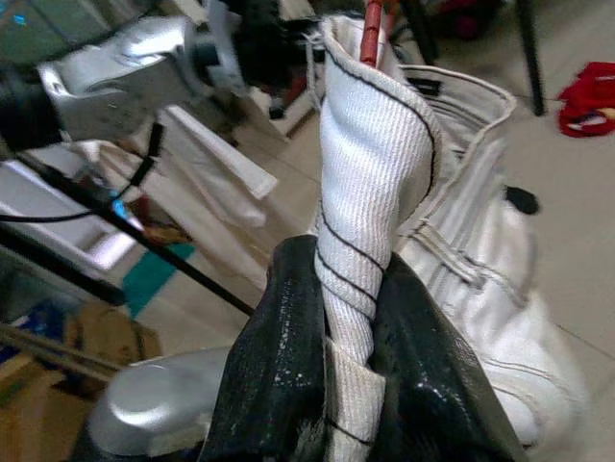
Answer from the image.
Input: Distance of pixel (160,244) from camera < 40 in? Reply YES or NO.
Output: YES
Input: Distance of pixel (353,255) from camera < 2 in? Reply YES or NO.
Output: NO
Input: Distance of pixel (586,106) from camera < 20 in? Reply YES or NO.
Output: NO
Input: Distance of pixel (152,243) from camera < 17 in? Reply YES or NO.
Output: NO
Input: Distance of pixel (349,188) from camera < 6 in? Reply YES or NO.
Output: YES
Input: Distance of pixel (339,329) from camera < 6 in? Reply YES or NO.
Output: YES
